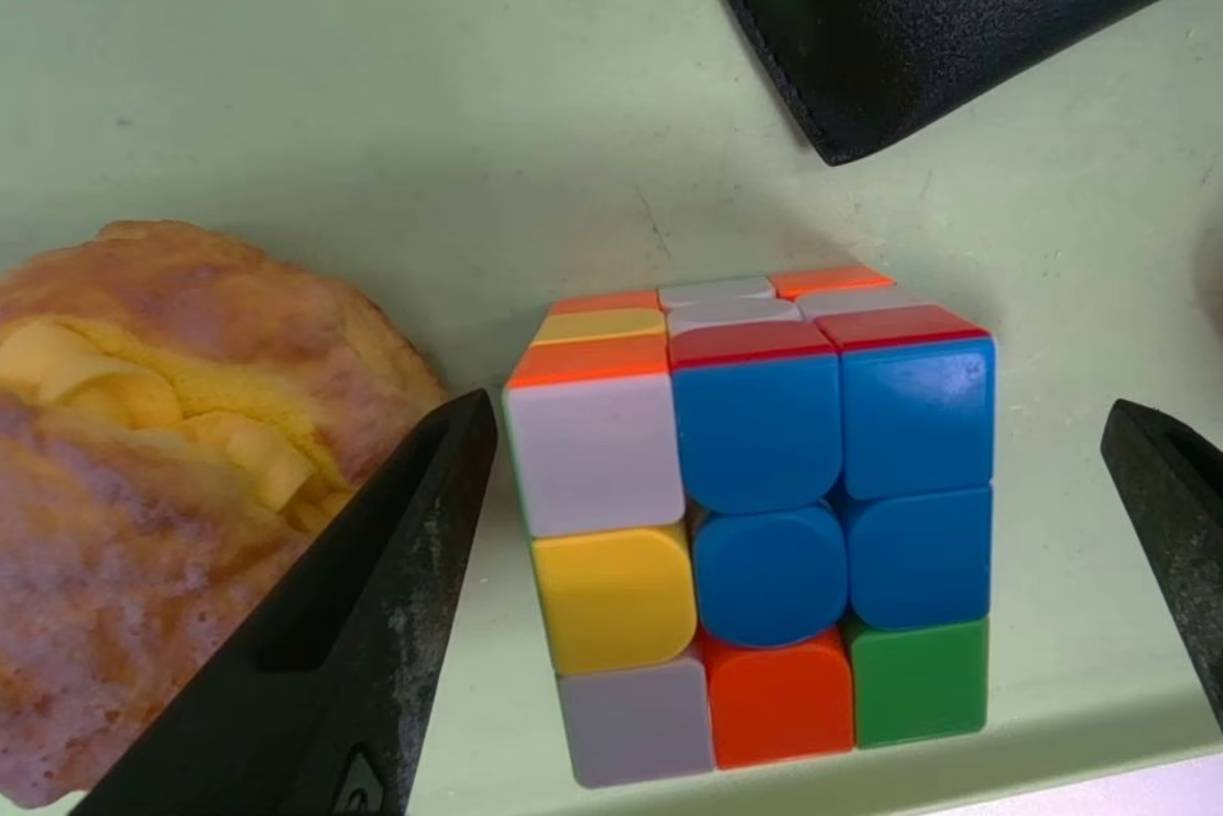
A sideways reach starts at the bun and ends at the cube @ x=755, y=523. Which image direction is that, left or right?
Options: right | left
right
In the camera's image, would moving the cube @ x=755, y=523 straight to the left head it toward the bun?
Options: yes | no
yes
